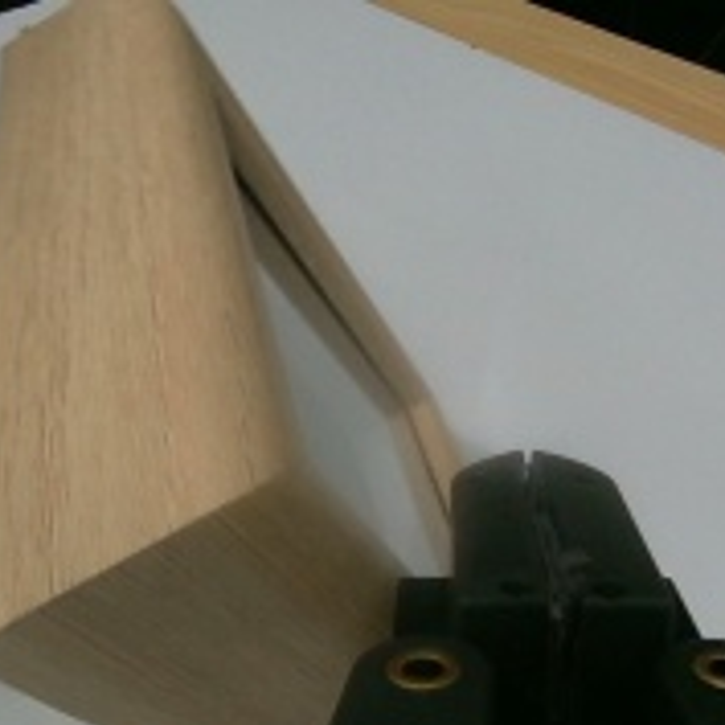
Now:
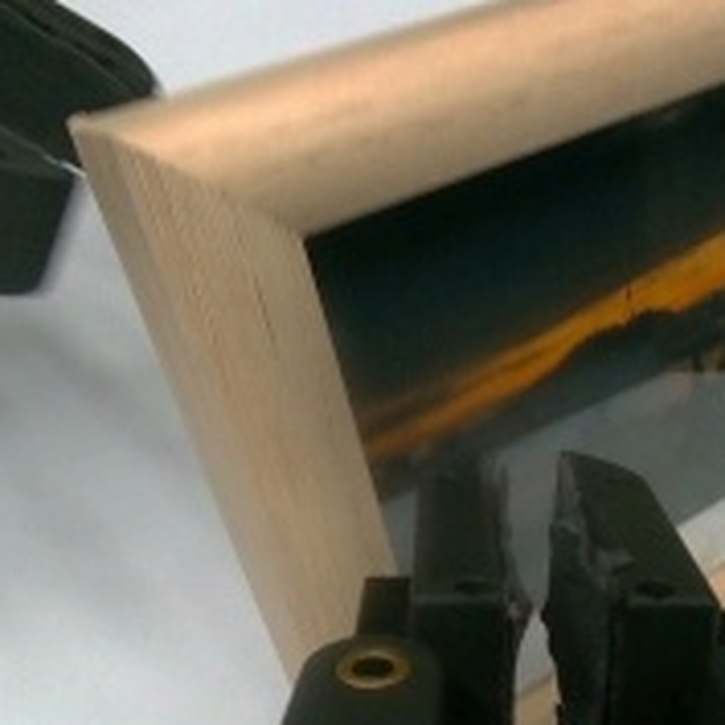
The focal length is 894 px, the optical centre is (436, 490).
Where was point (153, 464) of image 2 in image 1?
hidden
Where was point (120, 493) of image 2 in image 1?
hidden
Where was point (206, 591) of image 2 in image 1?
hidden
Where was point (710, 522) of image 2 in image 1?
hidden
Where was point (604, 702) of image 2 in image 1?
on the gripper
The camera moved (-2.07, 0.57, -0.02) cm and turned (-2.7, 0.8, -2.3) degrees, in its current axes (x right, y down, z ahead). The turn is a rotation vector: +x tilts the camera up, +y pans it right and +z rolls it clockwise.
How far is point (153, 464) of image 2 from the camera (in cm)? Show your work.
Match in image 1: hidden, so can't triangulate
Depth by eye ≈ 21.7 cm
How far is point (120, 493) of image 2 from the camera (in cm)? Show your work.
Match in image 1: hidden, so can't triangulate
Depth by eye ≈ 21.1 cm
